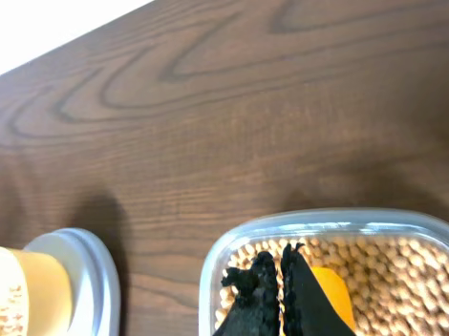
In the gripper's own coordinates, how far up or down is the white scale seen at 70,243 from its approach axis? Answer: 0.124 m down
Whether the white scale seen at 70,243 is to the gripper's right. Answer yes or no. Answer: No
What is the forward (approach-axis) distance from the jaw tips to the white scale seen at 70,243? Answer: 0.177 m
